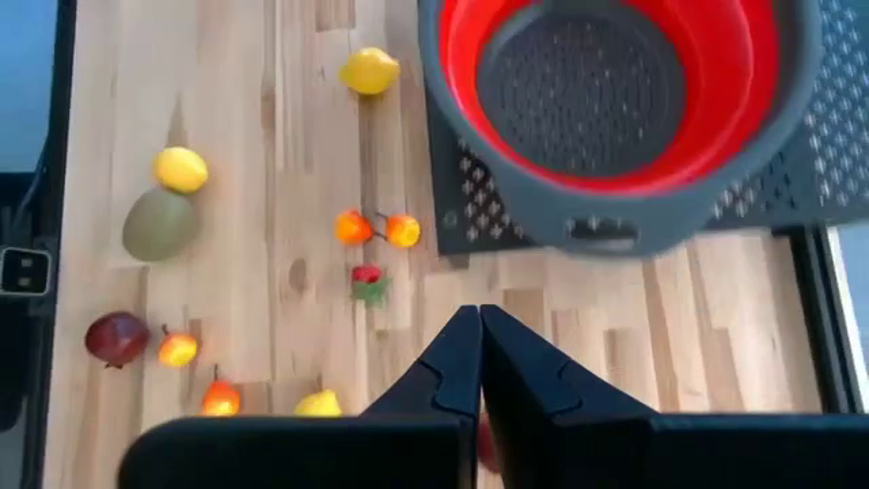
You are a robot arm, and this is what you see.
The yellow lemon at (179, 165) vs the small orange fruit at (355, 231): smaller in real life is the small orange fruit.
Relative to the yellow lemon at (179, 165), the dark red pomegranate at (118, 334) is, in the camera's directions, 42mm left, 158mm down and 23mm back.
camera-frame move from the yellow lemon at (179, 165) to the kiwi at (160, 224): 11mm left, 58mm down and 11mm back
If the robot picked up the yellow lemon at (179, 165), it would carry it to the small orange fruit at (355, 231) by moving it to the right in the frame.
